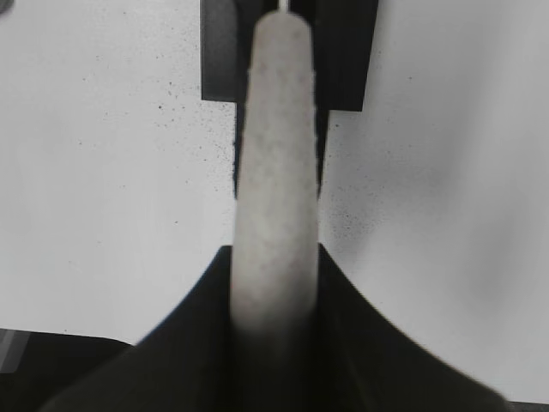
measured depth of pixel (464, 118) (m) ... 0.208
nearer the camera, pixel (267, 160) or pixel (169, 101) ... pixel (267, 160)
pixel (148, 201) depth value (m) ... 0.230
estimated depth of pixel (165, 157) (m) ... 0.220
distance from camera to pixel (77, 102) (m) ... 0.209
depth reading for pixel (146, 57) (m) ... 0.200
